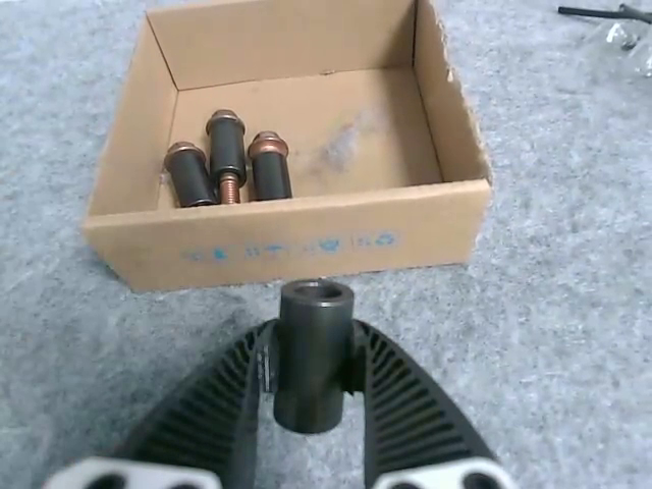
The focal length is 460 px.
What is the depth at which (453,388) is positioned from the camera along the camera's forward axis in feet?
0.57

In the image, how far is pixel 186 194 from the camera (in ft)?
0.72

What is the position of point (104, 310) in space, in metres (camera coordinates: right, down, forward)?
(-0.103, 0.029, 0.203)

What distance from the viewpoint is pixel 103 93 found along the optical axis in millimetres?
293

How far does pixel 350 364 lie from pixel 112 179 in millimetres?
134

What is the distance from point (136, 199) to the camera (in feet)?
0.70

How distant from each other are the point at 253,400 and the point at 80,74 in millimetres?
296

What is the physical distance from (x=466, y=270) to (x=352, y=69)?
0.15 metres

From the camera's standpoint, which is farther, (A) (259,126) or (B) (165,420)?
(A) (259,126)

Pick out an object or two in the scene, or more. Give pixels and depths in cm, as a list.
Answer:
- cardboard box [307, 243]: 18.2 cm
- dark sleeve [314, 359]: 11.8 cm

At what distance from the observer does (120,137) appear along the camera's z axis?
20.4 cm

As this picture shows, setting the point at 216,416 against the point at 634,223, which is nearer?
the point at 216,416

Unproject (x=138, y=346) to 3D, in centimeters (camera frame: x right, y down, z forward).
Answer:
(-8.3, 4.2, 19.2)

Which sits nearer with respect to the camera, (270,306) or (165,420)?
(165,420)

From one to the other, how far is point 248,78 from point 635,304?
0.781ft

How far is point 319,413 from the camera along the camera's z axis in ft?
0.40

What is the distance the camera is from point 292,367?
11.9cm

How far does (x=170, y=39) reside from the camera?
25.8 centimetres
